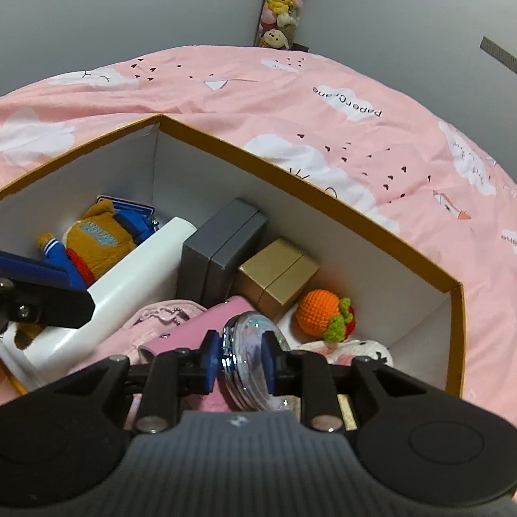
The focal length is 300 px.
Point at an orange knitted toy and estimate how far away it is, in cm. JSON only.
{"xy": [327, 316], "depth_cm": 23.6}
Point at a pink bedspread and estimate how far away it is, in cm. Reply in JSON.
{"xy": [354, 137], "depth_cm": 49.7}
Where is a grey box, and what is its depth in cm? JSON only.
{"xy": [216, 232], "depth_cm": 21.4}
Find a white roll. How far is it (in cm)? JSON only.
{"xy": [144, 278], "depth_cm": 19.4}
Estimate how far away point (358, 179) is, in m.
0.381
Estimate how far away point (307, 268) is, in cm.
23.7
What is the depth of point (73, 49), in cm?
92.0
